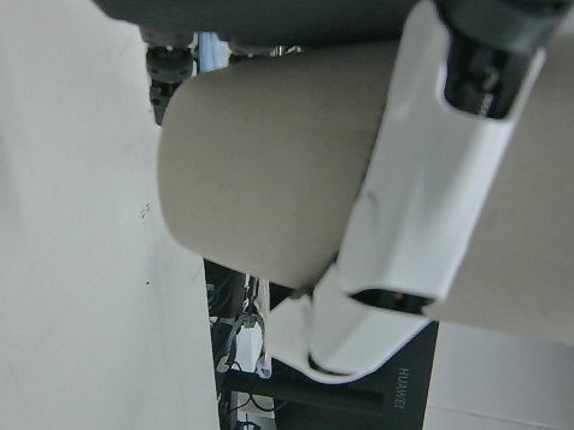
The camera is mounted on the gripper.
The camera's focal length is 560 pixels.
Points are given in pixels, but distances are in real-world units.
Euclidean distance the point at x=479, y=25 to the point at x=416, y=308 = 5 cm.
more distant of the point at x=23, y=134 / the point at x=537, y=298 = The point at x=23, y=134.
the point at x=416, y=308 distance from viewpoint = 9 cm.
